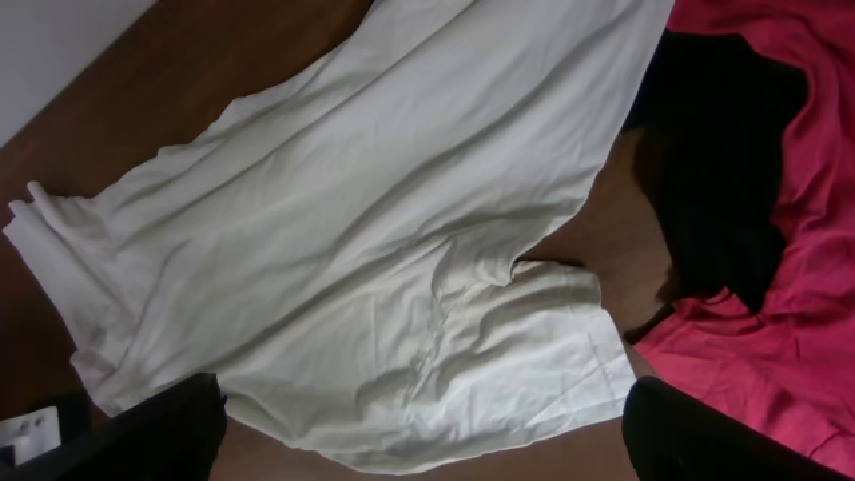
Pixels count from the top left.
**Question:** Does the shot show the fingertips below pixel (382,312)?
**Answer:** Yes.

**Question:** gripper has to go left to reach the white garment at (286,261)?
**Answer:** yes

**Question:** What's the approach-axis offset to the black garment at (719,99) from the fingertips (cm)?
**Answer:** I'd say 23.3 centimeters.

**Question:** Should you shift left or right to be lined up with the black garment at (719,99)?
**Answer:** I'd say right.

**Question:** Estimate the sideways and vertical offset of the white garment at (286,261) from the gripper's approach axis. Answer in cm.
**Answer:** You'd move 13.4 centimeters left and 12.1 centimeters down.

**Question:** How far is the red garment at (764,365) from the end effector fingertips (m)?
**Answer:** The gap is 0.327 meters.

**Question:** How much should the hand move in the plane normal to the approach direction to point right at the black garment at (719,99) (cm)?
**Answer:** Go 19.9 centimeters right and 3.6 centimeters up.

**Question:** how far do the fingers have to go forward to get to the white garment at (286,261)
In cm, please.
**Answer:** Approx. 29.7 centimeters.

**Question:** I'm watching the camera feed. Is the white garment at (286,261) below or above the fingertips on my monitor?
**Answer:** In the picture, the white garment at (286,261) is above the fingertips.

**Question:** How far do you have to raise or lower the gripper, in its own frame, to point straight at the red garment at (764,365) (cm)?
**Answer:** The gripper should go 13.8 centimeters down.

